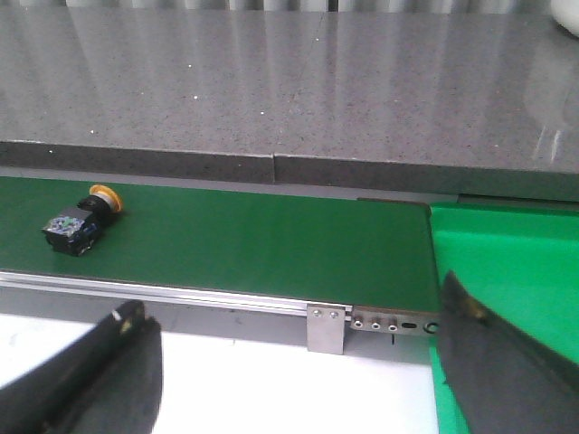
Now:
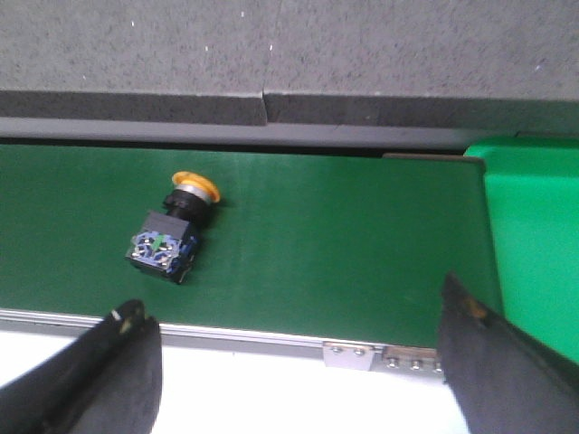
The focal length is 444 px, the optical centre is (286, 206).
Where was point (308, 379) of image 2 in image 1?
[294, 358]
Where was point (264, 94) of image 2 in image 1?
[274, 156]
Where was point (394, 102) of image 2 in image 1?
[366, 165]
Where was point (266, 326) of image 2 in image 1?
[265, 293]
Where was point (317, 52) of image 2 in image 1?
[313, 135]
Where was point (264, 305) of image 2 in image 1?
[265, 280]
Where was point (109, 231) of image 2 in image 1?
[153, 233]
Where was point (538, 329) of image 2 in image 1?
hidden
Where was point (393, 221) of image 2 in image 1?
[363, 236]
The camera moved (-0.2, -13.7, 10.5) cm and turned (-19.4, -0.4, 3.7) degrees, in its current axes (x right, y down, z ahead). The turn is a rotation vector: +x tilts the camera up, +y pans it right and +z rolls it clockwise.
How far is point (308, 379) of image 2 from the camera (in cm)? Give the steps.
Match in image 1: (294, 358)
Lens distortion: small
Without the rotation = (294, 358) rotated by (19.4, 0.4, -3.7) degrees = (301, 201)
Disparity in y = 201 − 379 = -178 px
Pixels from centre = 201 − 206 = -5 px
Depth = (focal length × move down − pixels from centre × move ahead) / disparity = (444 × (-13.7) − (-5) × 10.5) / (-178) = (-6082.8 − (-52.5)) / (-178) = -6030.3 / (-178) = 33.9 cm
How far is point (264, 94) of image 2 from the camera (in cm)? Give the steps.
Match in image 1: (274, 156)
Lens distortion: small
Without the rotation = (274, 156) rotated by (19.4, 0.4, -3.7) degrees = (267, -8)
Disparity in y = -8 − 94 = -102 px
Pixels from centre = -8 − 206 = -214 px
Depth = (focal length × move down − pixels from centre × move ahead) / disparity = (444 × (-13.7) − (-214) × 10.5) / (-102) = (-6082.8 − (-2247)) / (-102) = -3835.8 / (-102) = 37.6 cm
